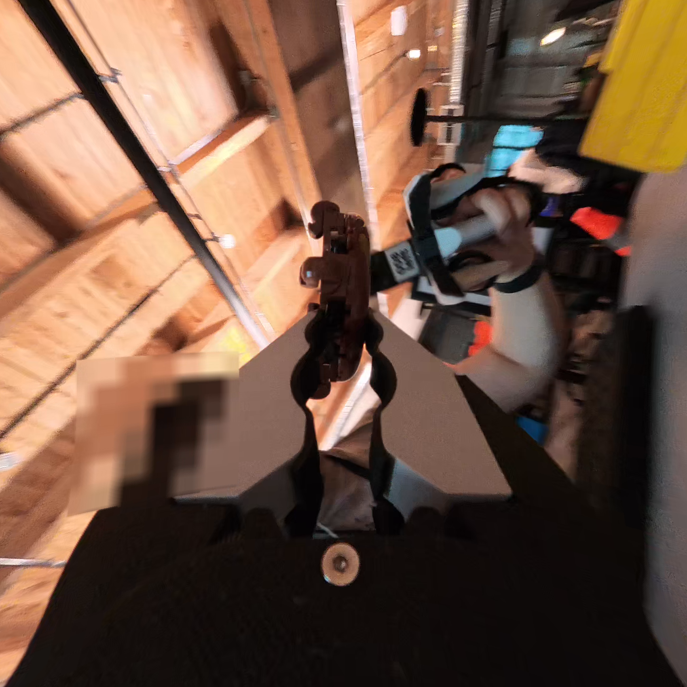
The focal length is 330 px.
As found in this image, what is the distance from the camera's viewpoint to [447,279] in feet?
0.835

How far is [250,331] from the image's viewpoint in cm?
335.9

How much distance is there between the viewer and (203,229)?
279.6 centimetres

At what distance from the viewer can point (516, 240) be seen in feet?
0.957

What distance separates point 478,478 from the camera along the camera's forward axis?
0.220 ft

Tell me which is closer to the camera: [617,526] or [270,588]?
[270,588]

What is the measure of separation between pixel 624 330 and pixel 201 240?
9.025ft

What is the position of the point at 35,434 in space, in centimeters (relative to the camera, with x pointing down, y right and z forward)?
(64.2, -219.7, 236.4)

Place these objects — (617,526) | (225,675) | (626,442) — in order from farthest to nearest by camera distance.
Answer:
(626,442) → (617,526) → (225,675)

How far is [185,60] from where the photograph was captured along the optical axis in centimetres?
241.4

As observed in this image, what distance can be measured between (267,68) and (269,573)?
3591 millimetres

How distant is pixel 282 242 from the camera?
3.860 metres

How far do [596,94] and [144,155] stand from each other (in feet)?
17.979

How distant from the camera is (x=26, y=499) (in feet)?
8.024

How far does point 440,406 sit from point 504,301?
35.7cm

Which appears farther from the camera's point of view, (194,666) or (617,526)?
(617,526)

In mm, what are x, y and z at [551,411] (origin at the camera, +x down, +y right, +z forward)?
(305, 956, 1492)

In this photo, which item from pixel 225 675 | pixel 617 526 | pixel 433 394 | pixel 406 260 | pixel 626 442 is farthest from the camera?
pixel 406 260

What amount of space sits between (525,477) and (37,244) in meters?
2.851

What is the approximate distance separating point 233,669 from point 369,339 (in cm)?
9.2

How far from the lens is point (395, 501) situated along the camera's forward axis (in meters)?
0.074

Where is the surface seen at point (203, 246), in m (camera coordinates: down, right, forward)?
(-0.778, -1.104, 2.580)
